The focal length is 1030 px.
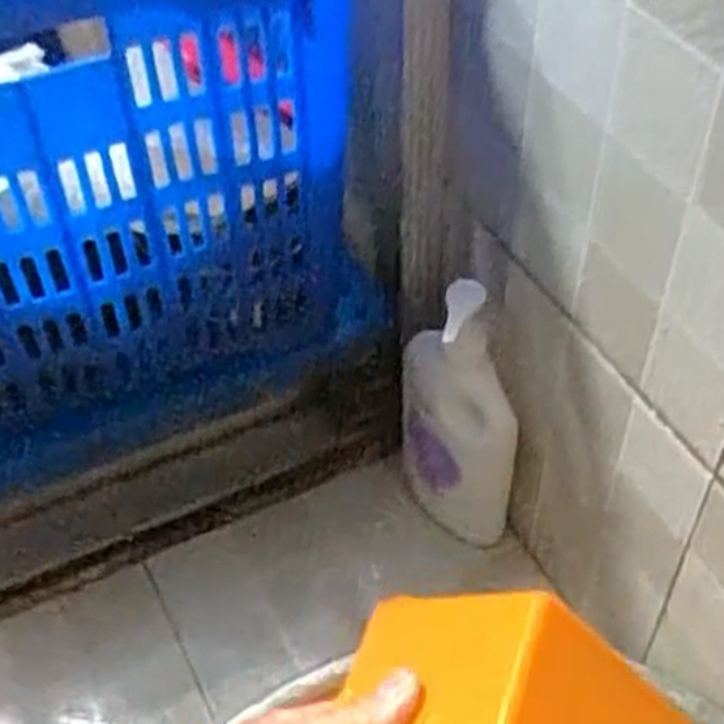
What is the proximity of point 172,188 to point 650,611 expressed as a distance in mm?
434

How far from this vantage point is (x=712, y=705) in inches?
24.90

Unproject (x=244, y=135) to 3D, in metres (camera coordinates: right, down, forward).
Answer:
(-0.071, -0.139, 0.648)

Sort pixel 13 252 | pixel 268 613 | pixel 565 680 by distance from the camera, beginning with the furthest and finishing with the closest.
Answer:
pixel 268 613 > pixel 13 252 > pixel 565 680

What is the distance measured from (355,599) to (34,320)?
35.3 centimetres

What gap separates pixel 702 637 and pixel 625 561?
0.09 meters

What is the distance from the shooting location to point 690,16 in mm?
487

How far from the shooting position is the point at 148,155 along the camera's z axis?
63.1 cm

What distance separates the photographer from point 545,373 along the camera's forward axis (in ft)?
2.45

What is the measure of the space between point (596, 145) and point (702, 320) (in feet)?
0.39

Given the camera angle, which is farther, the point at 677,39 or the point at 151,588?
the point at 151,588

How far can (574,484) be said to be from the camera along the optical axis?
29.69 inches

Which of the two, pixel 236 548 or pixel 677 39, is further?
pixel 236 548

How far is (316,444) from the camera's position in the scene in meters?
0.92

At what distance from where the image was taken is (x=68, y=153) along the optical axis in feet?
1.98

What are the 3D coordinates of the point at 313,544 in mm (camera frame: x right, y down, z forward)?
(-41, 157, 889)

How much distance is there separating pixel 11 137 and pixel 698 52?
1.197 feet

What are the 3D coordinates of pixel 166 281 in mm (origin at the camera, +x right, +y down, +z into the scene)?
(-128, -53, 698)

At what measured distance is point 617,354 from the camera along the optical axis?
636 mm

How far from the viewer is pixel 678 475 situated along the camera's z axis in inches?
24.31

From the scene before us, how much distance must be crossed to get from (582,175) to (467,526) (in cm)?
37.9

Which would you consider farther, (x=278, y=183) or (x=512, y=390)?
(x=512, y=390)

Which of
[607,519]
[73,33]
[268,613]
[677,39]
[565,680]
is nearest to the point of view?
[565,680]
